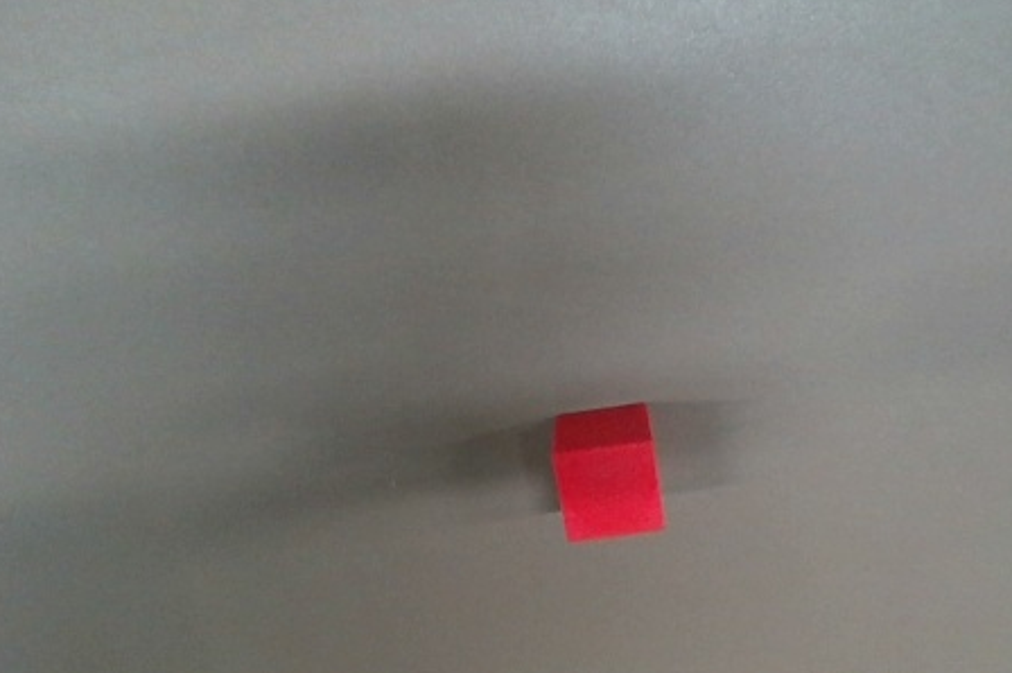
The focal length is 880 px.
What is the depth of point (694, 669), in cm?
37.2
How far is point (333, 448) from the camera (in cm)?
33.3
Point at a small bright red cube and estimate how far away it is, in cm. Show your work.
Position in the image: (604, 450)
Endpoints: (597, 409), (616, 536)
Size in the image = sqrt((616 - 597)**2 + (536 - 409)**2) = 128 px
Physical size ~ 4.7 cm
Depth = focal length * physical size / size in the image = 880 * 4.7 / 128 = 32.3 cm
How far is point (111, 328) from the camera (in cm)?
31.4
